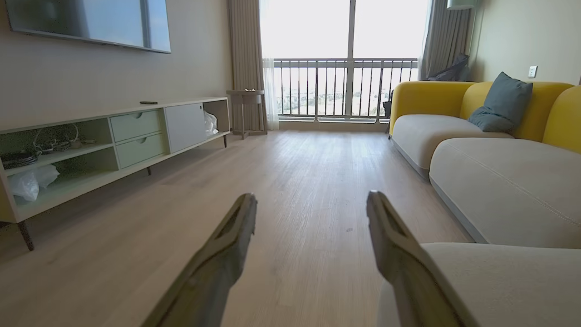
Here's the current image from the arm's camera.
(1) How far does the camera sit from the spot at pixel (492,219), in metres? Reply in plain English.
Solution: The range from the camera to the spot at pixel (492,219) is 0.88 m.
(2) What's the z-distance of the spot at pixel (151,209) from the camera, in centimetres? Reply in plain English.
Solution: The estimated depth of the spot at pixel (151,209) from the camera is 145 cm.
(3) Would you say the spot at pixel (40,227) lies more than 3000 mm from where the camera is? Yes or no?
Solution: no
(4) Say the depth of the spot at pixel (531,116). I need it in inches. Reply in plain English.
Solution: Measured from the camera, the spot at pixel (531,116) is 52 in away.
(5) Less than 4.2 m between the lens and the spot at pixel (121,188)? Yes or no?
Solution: yes
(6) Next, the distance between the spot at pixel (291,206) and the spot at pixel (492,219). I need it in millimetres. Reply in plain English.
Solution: Taking depth into account, the spot at pixel (291,206) and the spot at pixel (492,219) are 865 mm apart.
